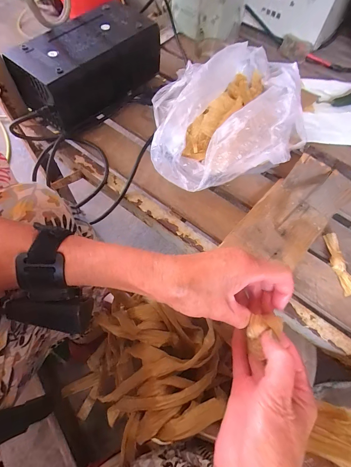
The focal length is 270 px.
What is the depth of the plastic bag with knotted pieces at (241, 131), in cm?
38.5
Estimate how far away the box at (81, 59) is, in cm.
42.1
